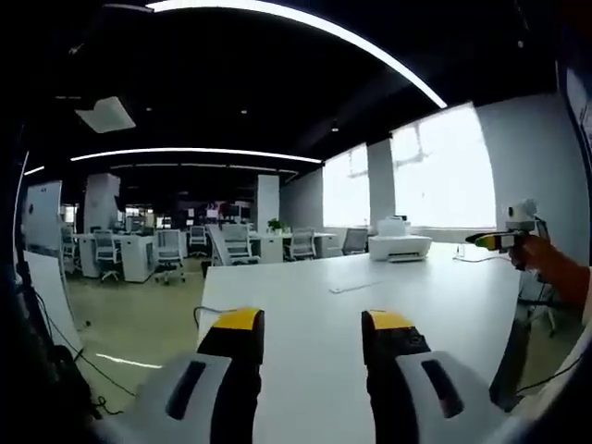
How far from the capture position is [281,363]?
0.893 feet

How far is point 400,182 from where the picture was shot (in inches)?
119.36

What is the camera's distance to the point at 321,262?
1225mm

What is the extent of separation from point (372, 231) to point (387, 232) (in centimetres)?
217.5

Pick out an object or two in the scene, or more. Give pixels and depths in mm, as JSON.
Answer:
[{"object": "white table", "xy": [370, 304], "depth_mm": 538}]

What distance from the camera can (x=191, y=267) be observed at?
375.8 cm

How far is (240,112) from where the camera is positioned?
2.643 meters

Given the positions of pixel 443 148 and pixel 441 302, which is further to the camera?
pixel 443 148

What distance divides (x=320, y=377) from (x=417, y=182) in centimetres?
315.7

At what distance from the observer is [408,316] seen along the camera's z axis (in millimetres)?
420

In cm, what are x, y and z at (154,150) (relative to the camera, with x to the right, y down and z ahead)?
(-333.0, -151.9, 295.9)

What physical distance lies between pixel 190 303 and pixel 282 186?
5.622 m

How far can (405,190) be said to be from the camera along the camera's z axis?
9.640 feet

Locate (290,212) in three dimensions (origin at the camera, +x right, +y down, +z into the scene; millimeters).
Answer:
(-632, -307, 6614)

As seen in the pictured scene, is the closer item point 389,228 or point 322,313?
point 322,313

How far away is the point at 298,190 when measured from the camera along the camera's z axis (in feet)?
20.388

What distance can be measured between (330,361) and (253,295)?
411mm

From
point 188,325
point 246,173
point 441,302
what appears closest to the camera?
point 441,302
